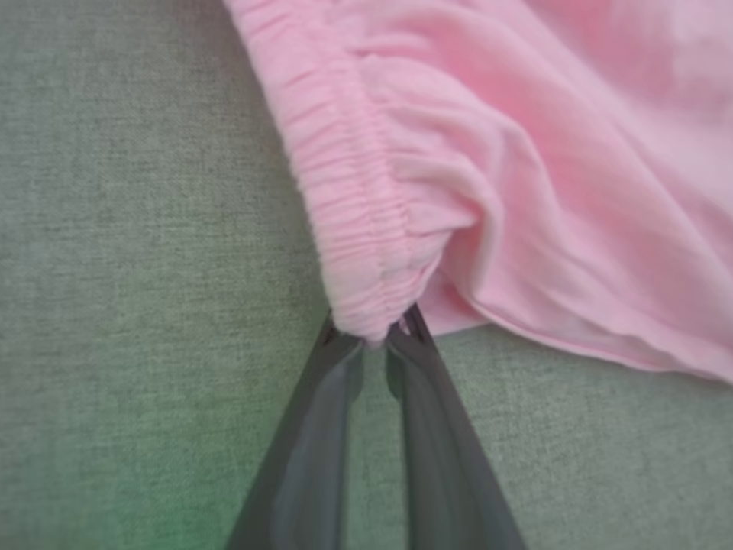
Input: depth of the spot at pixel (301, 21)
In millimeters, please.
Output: Approx. 84 millimeters
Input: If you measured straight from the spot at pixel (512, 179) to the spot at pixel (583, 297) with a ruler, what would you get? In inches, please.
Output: Approx. 1.5 inches
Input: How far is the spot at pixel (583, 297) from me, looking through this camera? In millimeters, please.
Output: Approx. 101 millimeters
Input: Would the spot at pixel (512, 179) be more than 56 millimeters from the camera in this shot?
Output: Yes
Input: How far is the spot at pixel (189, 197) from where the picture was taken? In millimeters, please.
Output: Approx. 99 millimeters
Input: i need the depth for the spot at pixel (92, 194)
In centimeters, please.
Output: Approx. 9.4 centimeters
